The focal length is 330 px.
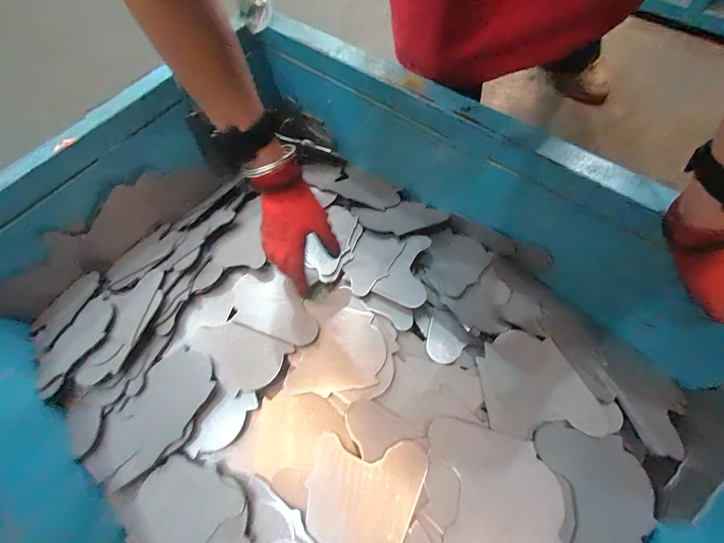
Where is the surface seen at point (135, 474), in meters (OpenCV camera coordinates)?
(-0.268, 0.241, 0.396)

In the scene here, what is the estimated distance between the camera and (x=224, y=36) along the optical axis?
28.7 centimetres

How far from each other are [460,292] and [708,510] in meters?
0.33

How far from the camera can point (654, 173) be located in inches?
29.22

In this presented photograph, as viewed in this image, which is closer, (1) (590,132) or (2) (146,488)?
(2) (146,488)

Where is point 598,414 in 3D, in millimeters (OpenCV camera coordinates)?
(295, 178, 414)

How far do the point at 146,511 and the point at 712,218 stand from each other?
630mm

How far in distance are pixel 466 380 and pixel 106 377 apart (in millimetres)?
480

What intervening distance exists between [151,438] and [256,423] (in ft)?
0.42

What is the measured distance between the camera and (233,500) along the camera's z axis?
368 mm

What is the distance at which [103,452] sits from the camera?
1.370 feet

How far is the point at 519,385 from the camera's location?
42.6 centimetres

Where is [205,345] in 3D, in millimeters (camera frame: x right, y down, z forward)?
(-215, 102, 458)

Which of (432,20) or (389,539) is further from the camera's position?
(432,20)

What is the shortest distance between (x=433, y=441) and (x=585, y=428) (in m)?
0.19

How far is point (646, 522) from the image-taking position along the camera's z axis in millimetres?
370

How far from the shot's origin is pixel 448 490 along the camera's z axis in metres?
0.36

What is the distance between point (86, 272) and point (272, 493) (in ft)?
1.63

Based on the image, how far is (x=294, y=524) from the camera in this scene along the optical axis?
358 mm

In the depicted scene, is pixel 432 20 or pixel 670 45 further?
pixel 670 45

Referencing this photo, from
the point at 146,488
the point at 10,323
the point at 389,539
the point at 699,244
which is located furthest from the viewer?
the point at 10,323

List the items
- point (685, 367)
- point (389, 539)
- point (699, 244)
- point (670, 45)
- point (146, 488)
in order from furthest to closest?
point (670, 45) → point (685, 367) → point (146, 488) → point (389, 539) → point (699, 244)

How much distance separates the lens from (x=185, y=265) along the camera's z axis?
1.741ft
